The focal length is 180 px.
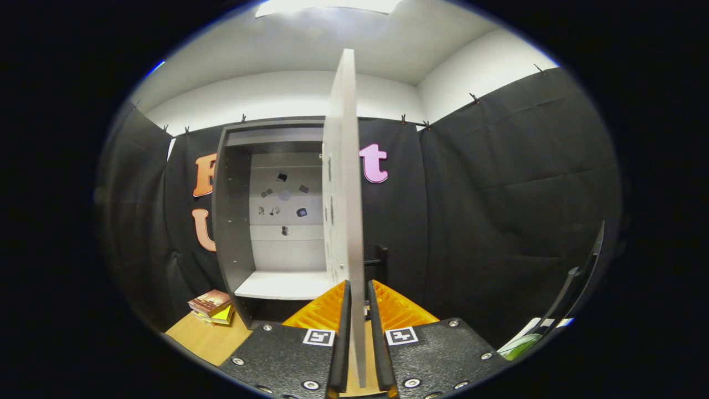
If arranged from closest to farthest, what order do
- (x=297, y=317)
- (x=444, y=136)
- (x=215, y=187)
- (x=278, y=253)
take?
1. (x=297, y=317)
2. (x=215, y=187)
3. (x=278, y=253)
4. (x=444, y=136)

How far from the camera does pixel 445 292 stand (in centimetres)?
92.0

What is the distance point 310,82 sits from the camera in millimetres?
1102

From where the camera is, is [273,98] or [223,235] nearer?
[223,235]

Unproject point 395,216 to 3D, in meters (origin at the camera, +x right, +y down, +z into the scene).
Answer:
(0.206, 0.067, 1.032)

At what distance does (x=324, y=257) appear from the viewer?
758mm

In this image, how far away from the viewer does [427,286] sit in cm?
105.5

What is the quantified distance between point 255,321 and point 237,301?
164mm

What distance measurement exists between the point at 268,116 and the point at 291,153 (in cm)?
57.7

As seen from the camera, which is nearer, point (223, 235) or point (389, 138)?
point (223, 235)

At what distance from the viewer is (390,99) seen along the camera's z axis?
4.165ft

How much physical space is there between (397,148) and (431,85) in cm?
93.0

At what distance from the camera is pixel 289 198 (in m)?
0.75

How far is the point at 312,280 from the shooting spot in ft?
2.05

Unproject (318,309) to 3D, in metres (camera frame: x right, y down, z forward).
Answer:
(-0.025, 0.073, 0.093)

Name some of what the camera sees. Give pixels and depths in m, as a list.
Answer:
- white shelf (283, 286): 0.552 m

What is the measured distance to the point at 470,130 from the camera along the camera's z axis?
0.79m

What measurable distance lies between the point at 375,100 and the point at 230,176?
1.27m
